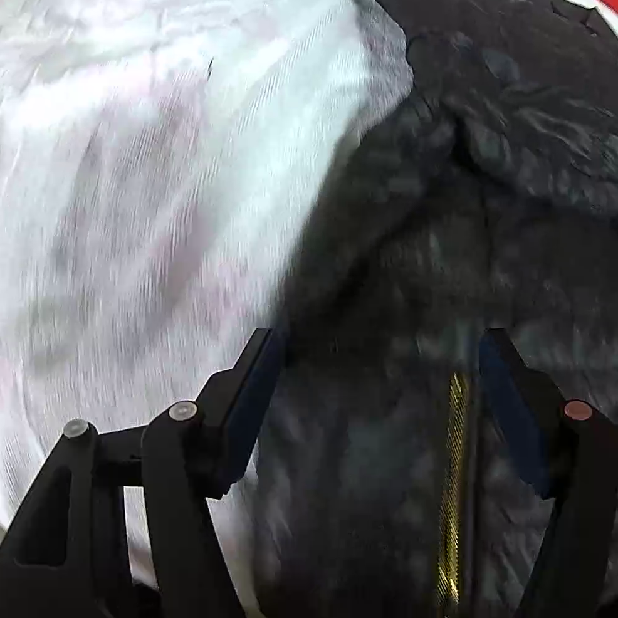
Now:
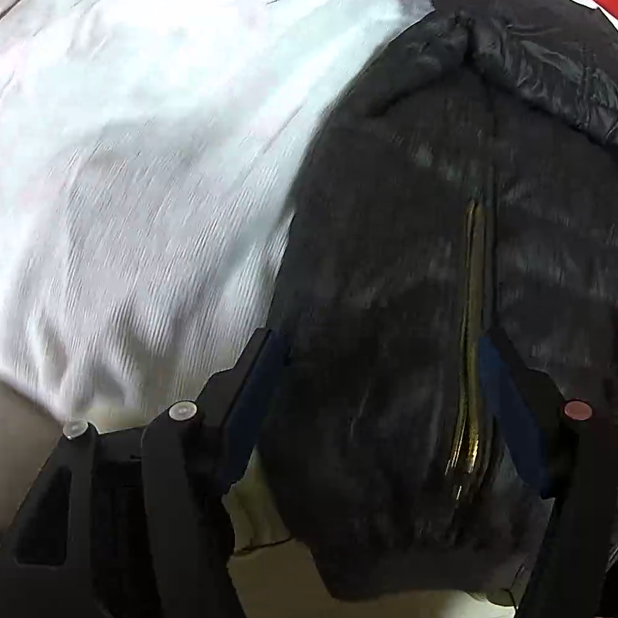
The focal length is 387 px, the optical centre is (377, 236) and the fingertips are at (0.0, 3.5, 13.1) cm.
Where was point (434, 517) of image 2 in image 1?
out of view
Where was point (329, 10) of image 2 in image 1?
[277, 81]
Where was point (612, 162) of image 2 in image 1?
out of view
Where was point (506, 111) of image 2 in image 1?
[502, 209]
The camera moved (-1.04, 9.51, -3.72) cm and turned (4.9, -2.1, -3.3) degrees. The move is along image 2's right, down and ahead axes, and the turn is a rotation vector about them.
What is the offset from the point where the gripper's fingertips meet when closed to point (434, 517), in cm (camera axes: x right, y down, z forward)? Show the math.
Match in image 1: out of view, so can't triangulate
Depth by eye ≈ 12.4 cm
Right of the camera ≈ 2.3 cm
Down from the camera ≈ 11.3 cm
From the fingertips = (right, down, depth) - fingertips = (2.3, 11.3, 12.4) - (0.0, 3.5, 13.1) = (2.3, 7.8, -0.7) cm
Is that point where the fingertips would close? no
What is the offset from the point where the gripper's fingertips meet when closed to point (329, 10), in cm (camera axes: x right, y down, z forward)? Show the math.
Match in image 1: (277, 81)
Lens distortion: too large to triangulate
Depth by eye ≈ 24.2 cm
Right of the camera ≈ -3.4 cm
Down from the camera ≈ -16.1 cm
From the fingertips = (right, down, depth) - fingertips = (-3.4, -16.1, 24.2) - (0.0, 3.5, 13.1) = (-3.4, -19.6, 11.1) cm
Is that point where the fingertips would close? no
